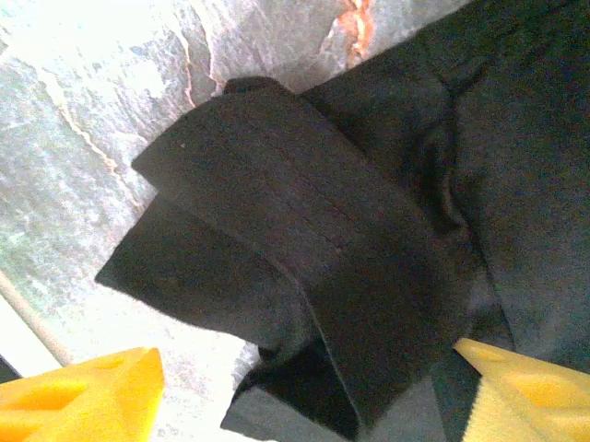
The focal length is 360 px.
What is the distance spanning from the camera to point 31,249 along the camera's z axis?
0.116 meters

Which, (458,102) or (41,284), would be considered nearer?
(458,102)

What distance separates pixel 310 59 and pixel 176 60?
0.099 feet

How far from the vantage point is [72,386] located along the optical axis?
7.1cm

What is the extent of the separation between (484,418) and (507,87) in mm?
70

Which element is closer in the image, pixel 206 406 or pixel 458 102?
pixel 458 102

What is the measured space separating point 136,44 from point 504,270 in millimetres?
120

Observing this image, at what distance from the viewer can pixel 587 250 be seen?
109 millimetres

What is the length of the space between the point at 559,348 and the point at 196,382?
0.478ft

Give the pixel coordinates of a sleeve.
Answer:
(304,277)

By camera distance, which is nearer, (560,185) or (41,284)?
(560,185)

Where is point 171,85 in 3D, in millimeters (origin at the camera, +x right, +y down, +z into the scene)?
(-28, -32, 84)

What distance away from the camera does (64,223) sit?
0.109 m

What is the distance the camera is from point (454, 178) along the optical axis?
0.300ft

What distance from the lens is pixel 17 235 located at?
0.112 metres

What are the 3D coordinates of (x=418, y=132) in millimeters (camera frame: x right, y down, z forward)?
(30, -21, 85)

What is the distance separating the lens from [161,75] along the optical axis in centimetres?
8.3

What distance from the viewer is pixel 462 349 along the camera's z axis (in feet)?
0.267
